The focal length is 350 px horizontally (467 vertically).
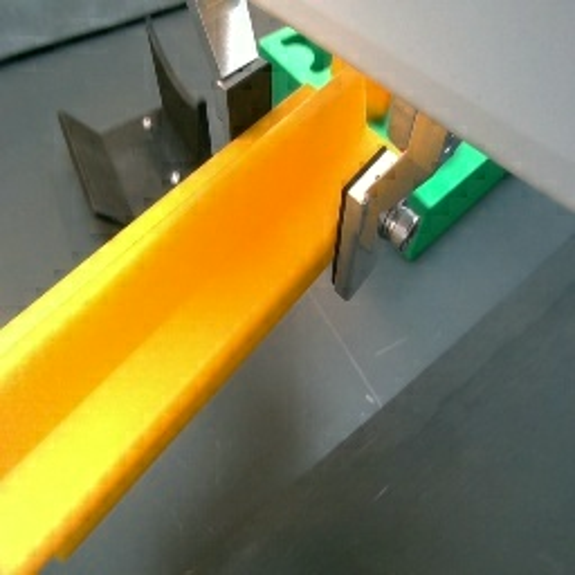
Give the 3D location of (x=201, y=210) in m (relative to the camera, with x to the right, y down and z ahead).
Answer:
(-0.029, -0.021, 0.126)

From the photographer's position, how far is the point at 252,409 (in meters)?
0.242

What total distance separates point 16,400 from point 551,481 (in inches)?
7.67

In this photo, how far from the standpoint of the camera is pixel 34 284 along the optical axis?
28.7 centimetres

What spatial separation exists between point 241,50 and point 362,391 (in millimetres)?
183

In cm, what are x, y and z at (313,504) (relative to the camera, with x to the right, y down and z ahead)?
(1.8, 9.0, 19.2)

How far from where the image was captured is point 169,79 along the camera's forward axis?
0.323 m

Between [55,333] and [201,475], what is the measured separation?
0.142 m

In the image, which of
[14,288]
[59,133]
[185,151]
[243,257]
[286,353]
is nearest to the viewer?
[243,257]

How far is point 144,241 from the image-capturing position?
0.117 metres

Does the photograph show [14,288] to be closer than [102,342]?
No

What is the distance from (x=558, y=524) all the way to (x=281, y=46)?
0.361 metres

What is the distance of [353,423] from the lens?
0.239 m

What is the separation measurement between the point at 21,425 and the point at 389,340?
0.230m

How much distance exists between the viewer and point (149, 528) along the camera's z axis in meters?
0.208

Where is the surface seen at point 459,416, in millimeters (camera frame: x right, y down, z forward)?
(100, 55, 195)

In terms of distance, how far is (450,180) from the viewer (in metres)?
0.276

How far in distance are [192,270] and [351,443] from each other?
0.144m

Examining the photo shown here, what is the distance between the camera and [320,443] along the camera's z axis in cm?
23.3

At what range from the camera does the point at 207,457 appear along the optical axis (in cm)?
22.8

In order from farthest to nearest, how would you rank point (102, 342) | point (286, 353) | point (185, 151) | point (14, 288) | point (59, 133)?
point (59, 133) > point (185, 151) > point (14, 288) > point (286, 353) > point (102, 342)

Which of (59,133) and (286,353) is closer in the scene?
(286,353)

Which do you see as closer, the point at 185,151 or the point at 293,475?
the point at 293,475
